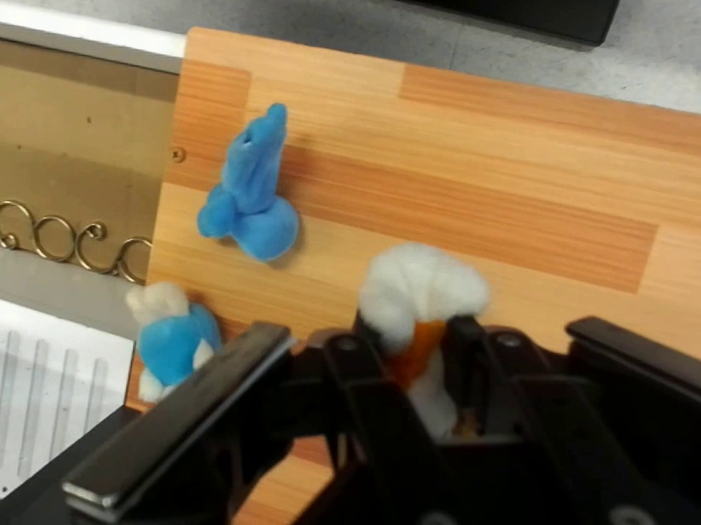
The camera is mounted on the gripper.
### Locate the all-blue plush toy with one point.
<254, 201>

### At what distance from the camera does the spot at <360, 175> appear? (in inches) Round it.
About 10 inches

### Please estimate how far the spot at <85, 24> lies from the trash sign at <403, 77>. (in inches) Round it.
Trash sign not visible

